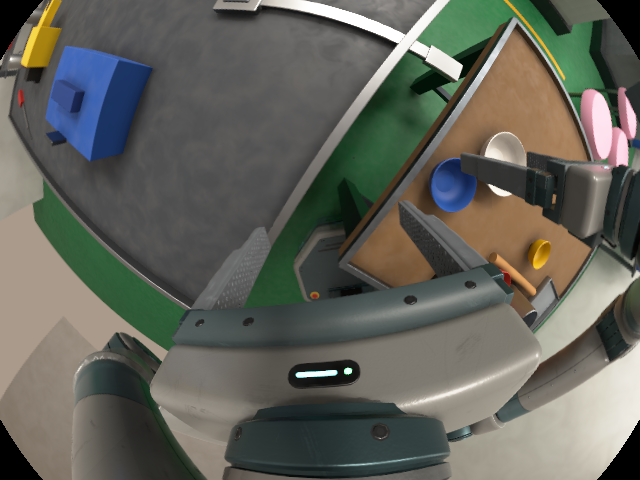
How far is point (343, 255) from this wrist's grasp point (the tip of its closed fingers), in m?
0.270

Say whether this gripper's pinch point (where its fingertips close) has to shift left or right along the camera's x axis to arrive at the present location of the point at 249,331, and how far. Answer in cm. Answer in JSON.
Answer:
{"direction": "left", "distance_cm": 3.7}

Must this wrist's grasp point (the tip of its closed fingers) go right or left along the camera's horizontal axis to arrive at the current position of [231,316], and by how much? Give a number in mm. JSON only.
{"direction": "left", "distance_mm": 47}

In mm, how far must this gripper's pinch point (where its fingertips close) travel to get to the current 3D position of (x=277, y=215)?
163

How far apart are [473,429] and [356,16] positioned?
788 mm

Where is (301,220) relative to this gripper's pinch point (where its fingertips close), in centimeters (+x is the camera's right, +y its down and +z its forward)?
(-12.0, -10.0, 108.1)

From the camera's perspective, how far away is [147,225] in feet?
1.193

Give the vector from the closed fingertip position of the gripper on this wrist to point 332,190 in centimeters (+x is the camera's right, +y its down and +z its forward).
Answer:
(5.8, -26.1, 99.8)

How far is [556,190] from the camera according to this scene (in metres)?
0.093

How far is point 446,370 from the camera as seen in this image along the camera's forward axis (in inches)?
1.63

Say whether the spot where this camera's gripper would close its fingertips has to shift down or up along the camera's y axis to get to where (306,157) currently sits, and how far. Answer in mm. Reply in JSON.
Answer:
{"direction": "up", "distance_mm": 106}

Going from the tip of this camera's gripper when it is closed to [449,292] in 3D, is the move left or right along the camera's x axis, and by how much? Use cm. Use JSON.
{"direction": "right", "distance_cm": 3.3}

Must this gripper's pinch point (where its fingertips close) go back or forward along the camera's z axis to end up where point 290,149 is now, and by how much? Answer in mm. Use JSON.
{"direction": "forward", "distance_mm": 95}

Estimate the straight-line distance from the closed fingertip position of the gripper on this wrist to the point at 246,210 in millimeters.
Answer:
194

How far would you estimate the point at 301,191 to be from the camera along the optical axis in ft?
1.015

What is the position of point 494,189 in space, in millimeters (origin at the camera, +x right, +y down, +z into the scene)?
(382, -111, 370)

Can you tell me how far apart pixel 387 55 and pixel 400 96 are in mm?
940

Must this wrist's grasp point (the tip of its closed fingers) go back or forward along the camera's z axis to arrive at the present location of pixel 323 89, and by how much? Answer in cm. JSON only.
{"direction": "forward", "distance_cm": 5.4}

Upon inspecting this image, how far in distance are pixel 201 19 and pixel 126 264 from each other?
53.5 cm

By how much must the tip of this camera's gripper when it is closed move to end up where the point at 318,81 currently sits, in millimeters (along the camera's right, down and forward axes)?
(-14, -210, 49)
